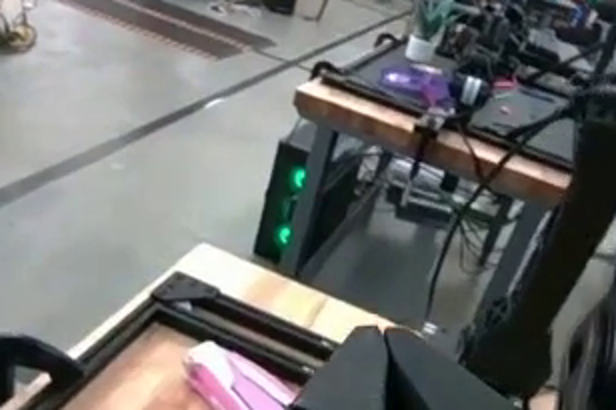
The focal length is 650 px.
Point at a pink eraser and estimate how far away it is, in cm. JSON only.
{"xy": [243, 393], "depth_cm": 64.4}
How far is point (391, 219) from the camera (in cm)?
286.5
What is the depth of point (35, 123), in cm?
308.1
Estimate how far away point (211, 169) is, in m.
3.135
